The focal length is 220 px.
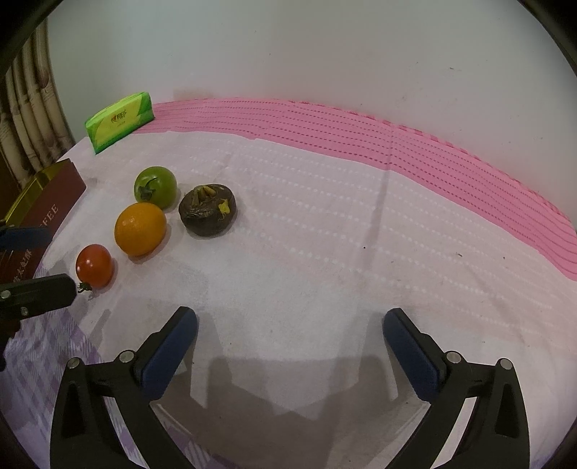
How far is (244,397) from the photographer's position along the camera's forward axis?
0.288 feet

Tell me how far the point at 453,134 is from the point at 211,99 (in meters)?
0.426

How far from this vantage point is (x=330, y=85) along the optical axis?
0.888ft

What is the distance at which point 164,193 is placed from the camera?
0.494ft

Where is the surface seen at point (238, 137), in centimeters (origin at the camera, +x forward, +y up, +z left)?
(23.3, 12.6, 5.9)

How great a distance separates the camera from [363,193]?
17.3cm

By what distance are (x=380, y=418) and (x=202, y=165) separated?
0.802ft

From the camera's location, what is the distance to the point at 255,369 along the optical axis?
3.81 inches

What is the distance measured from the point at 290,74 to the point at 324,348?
0.367 m

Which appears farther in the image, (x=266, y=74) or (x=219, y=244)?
(x=266, y=74)

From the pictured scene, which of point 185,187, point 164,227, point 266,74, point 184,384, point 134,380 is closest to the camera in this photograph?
point 134,380

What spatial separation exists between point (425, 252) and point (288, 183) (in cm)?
12.1

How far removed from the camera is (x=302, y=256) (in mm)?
137

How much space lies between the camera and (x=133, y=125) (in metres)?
0.289

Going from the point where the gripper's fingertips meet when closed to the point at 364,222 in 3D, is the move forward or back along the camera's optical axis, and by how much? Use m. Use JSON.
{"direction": "forward", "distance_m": 0.025}

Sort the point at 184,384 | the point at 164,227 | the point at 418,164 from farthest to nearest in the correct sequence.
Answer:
the point at 418,164, the point at 164,227, the point at 184,384

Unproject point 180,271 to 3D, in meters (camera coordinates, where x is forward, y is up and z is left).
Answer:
(0.129, -0.017, 0.069)

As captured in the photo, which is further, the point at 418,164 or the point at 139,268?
the point at 418,164

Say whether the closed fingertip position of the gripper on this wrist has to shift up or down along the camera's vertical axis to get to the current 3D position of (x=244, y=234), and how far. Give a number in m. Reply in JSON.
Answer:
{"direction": "up", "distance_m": 0.043}

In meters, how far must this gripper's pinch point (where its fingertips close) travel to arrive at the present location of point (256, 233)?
0.053

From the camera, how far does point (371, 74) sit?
0.766 ft

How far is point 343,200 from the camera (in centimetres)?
16.8

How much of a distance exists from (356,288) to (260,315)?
5.6 centimetres

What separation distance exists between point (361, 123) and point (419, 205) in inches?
6.38

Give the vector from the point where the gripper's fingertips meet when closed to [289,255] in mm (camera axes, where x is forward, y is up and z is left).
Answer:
(8, 30, 1)

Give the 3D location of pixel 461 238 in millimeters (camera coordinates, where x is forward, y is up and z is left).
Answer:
(147, 5, -145)

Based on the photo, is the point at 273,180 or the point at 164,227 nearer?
the point at 164,227
